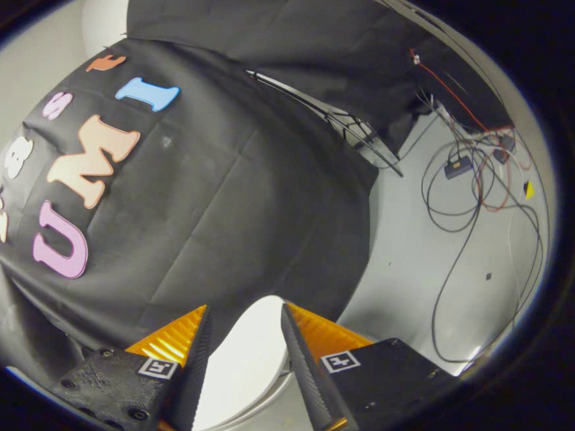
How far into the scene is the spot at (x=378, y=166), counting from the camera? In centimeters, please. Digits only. 88.4
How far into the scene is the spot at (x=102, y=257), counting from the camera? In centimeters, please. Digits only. 46.9
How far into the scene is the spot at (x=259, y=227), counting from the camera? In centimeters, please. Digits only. 59.7
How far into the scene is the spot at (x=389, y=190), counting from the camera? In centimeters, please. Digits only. 76.0
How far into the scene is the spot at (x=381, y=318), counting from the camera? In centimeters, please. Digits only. 45.6
